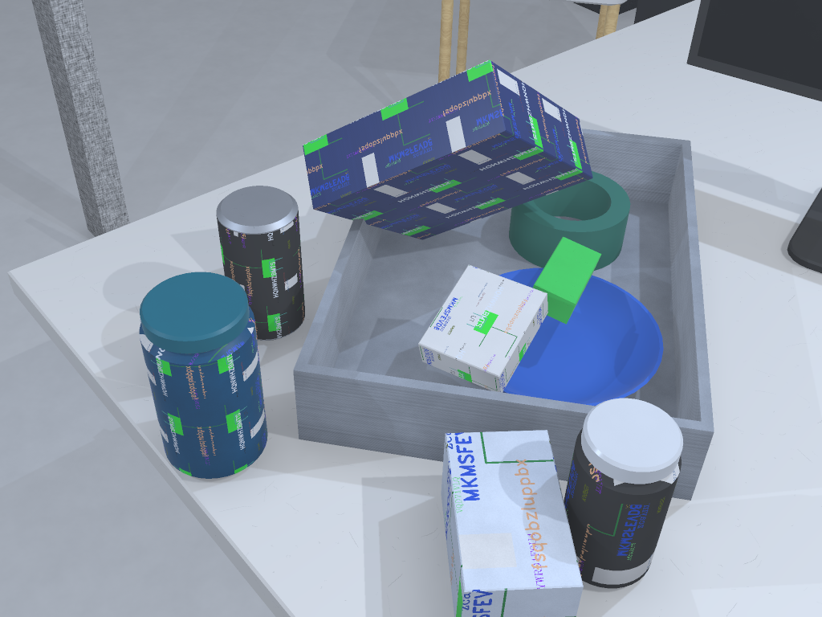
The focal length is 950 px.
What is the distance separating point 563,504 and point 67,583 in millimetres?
1102

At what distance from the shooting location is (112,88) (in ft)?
8.80

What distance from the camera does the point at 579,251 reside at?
824 millimetres

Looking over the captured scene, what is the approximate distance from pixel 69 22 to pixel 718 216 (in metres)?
1.32

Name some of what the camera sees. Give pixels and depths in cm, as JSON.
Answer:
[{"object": "box", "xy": [448, 155], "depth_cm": 72.6}]

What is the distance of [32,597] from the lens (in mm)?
1444

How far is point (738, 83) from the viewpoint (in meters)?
1.21

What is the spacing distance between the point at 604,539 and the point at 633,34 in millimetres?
907

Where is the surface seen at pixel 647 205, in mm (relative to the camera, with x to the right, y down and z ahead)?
(248, -108, 990)

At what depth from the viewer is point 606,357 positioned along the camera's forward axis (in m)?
0.81

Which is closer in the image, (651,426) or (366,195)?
(651,426)

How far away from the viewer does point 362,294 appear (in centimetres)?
86.9

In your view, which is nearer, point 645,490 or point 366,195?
point 645,490

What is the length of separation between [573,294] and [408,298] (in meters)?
0.16

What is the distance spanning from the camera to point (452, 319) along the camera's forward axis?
740mm

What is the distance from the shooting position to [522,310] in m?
0.73

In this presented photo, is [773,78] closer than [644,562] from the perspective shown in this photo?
No

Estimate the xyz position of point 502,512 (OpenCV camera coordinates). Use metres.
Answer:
(0.058, 0.131, 0.604)
